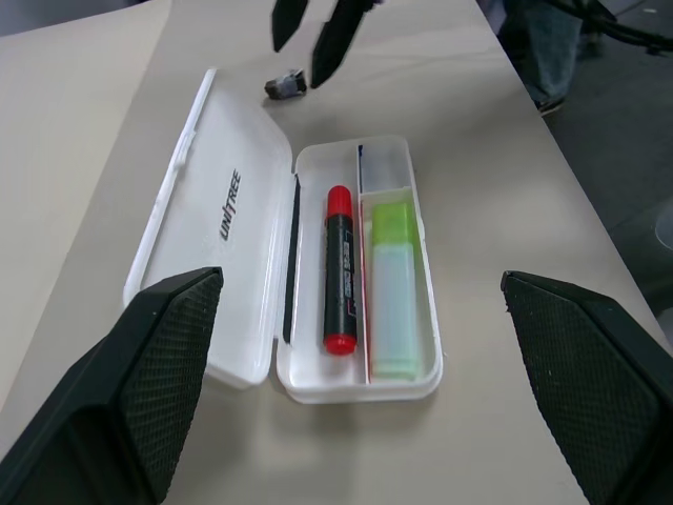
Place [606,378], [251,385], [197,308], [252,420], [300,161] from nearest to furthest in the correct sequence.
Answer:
[606,378], [197,308], [251,385], [252,420], [300,161]

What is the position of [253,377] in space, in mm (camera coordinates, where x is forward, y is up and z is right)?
(172, -50, -34)

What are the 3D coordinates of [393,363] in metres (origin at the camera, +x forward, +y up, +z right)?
(0.191, -0.050, 0.027)

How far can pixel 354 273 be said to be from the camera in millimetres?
233

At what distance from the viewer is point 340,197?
0.855ft

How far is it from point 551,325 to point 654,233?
0.279m

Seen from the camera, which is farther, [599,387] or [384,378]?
[384,378]

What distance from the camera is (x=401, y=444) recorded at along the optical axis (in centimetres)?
19.2

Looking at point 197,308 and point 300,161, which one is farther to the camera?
point 300,161

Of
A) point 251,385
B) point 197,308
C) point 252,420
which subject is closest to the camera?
point 197,308

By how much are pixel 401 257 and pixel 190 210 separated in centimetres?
10.8

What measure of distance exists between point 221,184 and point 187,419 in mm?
141

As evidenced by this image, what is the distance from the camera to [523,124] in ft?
0.995

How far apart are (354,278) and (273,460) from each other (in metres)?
0.101

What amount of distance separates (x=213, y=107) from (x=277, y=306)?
108 mm

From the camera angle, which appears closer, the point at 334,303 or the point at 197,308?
the point at 197,308

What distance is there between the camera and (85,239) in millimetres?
340

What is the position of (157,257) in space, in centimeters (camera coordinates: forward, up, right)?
(14.9, -0.1, -6.4)

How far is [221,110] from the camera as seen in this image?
0.725ft

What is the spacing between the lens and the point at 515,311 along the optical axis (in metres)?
0.099

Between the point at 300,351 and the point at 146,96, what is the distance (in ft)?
1.282

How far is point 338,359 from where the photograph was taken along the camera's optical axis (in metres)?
0.210

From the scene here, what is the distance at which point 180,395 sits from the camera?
7.6 centimetres
